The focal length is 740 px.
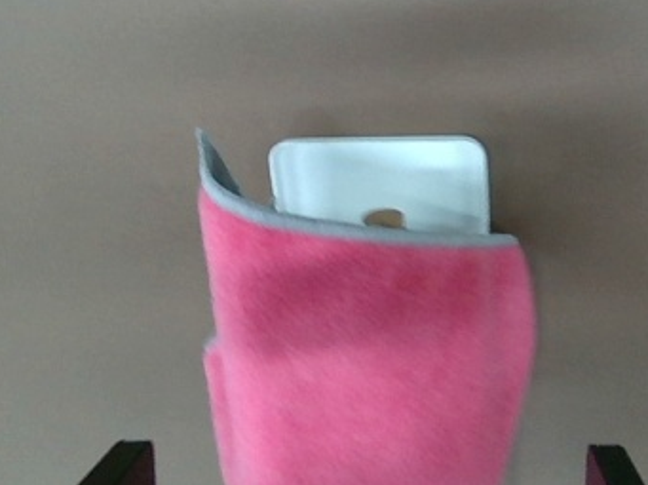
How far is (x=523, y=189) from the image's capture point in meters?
0.342

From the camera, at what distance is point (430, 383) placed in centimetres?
26.8

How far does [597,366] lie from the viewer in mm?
371

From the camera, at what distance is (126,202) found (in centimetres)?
40.2

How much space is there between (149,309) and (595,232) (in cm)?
24.5

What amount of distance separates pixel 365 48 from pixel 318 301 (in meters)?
0.144

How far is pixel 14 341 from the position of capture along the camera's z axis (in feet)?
1.519

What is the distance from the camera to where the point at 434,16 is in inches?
12.57

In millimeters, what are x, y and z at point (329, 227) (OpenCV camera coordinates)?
(2, -5, 236)

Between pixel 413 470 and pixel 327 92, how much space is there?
173mm

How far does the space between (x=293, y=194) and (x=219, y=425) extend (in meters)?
0.124

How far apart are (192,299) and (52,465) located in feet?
0.550

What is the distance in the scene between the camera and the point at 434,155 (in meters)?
0.341

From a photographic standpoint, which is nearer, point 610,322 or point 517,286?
point 517,286

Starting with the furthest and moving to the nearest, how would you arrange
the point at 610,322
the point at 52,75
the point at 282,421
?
the point at 52,75, the point at 610,322, the point at 282,421

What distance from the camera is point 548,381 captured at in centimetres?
38.2

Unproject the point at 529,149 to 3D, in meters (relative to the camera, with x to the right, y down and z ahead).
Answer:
(0.096, -0.043, 0.333)

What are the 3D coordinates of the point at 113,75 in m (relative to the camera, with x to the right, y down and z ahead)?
(-0.103, -0.083, 0.373)

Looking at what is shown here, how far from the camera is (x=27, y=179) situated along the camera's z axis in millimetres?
412

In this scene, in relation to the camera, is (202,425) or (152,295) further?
(202,425)

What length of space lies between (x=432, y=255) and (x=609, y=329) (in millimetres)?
153

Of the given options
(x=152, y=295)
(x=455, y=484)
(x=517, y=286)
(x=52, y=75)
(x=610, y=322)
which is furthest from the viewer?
(x=152, y=295)
